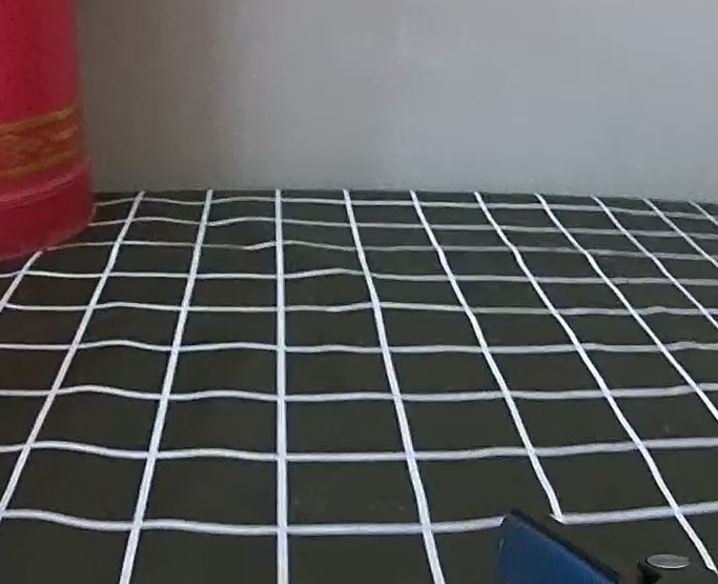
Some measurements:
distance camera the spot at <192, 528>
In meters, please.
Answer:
0.240 meters.
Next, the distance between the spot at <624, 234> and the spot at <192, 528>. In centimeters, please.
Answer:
37.9 centimeters.
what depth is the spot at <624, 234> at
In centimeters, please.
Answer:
51.5 centimeters.
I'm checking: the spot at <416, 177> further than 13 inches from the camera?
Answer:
Yes.
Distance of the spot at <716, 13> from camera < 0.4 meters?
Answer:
No.
